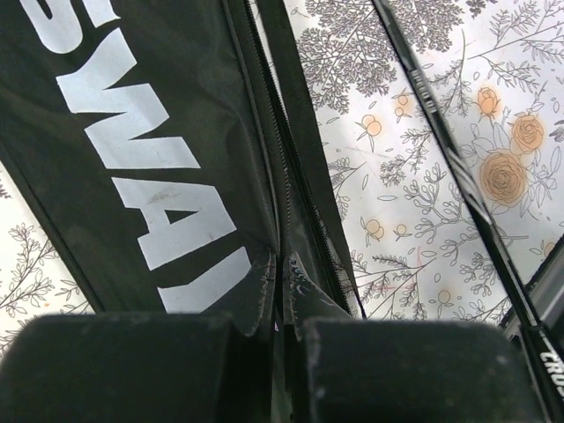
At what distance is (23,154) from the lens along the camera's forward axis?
182 millimetres

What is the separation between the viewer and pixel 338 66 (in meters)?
0.227

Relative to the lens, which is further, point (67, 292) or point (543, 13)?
point (543, 13)

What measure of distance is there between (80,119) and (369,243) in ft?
0.600

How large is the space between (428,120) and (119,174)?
0.200 meters

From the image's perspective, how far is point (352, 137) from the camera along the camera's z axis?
0.226 metres

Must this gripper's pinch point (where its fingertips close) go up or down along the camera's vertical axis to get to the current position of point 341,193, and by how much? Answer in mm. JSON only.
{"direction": "up", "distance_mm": 33}

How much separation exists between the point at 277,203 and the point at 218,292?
0.058 m

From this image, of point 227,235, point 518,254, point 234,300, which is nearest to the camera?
point 234,300

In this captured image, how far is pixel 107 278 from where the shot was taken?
0.183 meters

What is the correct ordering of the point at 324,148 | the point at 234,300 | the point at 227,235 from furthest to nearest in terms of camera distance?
the point at 324,148 > the point at 227,235 > the point at 234,300

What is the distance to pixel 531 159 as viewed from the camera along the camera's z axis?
251 mm

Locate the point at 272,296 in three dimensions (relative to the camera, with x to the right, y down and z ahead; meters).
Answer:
(-0.003, 0.023, 0.095)

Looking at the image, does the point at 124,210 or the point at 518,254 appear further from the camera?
the point at 518,254

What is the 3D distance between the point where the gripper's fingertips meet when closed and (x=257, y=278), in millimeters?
40

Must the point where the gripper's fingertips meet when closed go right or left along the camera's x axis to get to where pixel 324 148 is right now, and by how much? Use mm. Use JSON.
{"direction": "right", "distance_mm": 29}

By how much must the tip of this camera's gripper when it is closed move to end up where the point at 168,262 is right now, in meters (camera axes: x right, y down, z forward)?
(-0.057, 0.005, 0.028)

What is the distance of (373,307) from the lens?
221mm

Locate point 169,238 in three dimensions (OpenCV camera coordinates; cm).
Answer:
(-5.8, 1.2, 17.5)

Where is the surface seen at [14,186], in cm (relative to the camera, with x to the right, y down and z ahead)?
(-14.9, -1.6, 18.8)

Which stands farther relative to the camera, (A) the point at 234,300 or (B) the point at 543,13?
(B) the point at 543,13

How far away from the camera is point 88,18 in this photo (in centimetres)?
18.7

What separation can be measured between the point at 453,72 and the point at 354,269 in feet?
0.518

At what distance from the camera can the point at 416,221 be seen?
9.08 inches

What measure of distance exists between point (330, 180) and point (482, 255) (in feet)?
0.398

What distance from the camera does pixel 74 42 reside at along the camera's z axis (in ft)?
0.604

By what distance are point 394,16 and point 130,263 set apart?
0.771 feet
